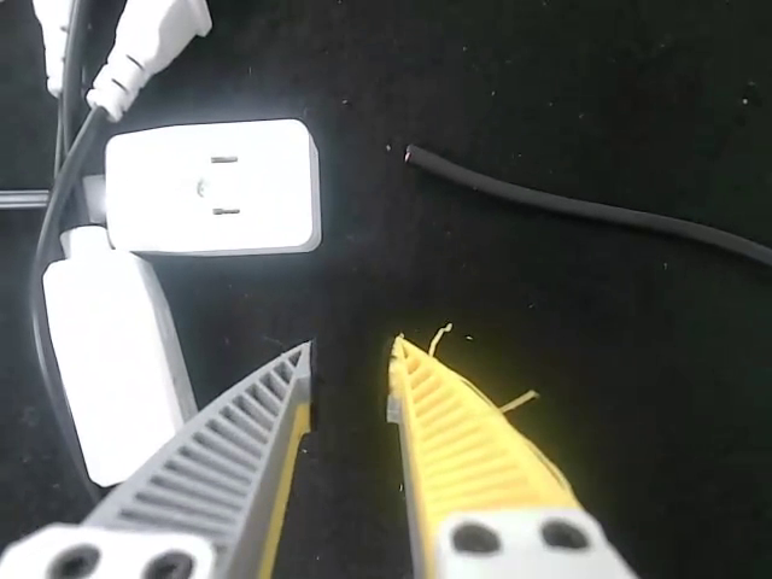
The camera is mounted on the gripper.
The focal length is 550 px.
the white outlet socket est. width: 30 millimeters.
the white outlet socket overall length: 50 millimeters.
distance camera to the white outlet socket: 130 millimeters.
